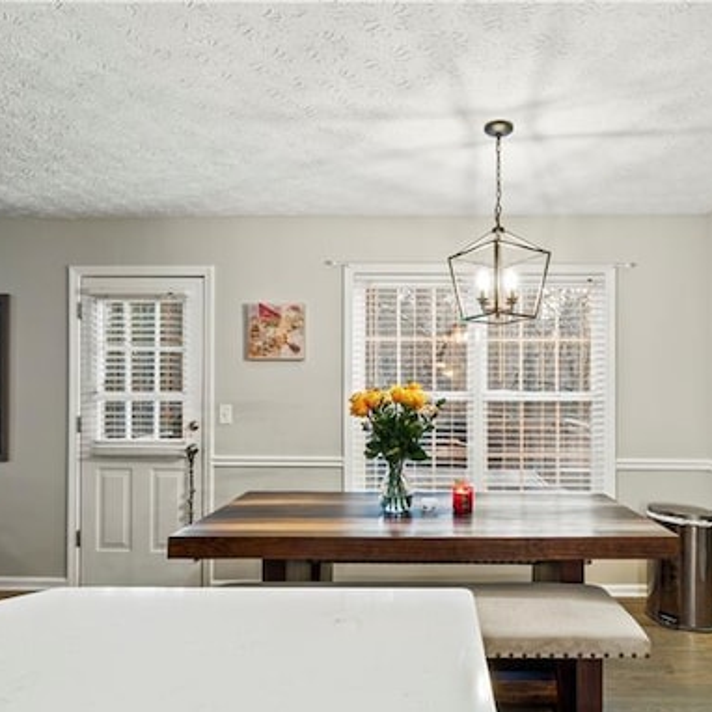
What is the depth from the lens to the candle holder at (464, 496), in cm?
260.2
